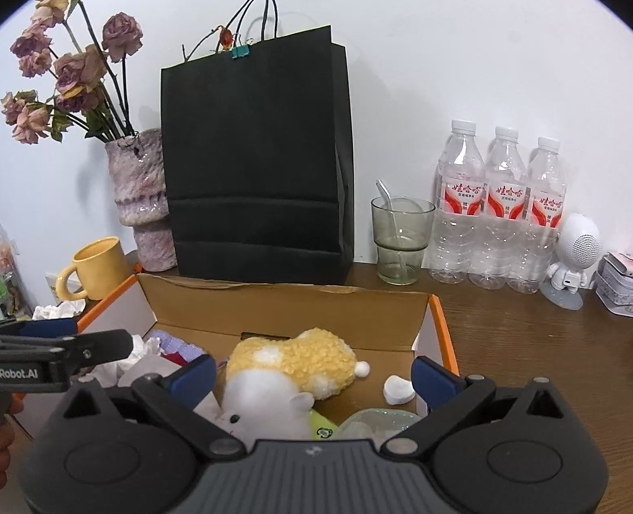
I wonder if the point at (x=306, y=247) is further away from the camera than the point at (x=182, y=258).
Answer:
No.
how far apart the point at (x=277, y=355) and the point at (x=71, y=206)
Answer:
0.838 metres.
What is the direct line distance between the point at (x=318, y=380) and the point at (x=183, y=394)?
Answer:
0.131 metres.
